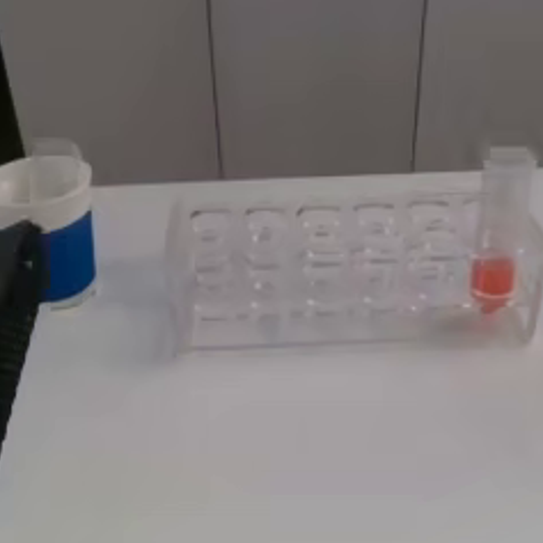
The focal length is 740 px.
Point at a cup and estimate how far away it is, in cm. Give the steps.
Location: (33, 189)
Edge pixels: (16, 161), (95, 279)
Size in pixels = sqrt((95 - 16)**2 + (279 - 161)**2) = 142 px
True size ~ 9.9 cm
Distance from the camera = focal length * true size / size in pixels = 740 * 9.9 / 142 = 51.6 cm
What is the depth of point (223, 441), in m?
0.426
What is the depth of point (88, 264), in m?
0.534
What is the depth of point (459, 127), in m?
1.425
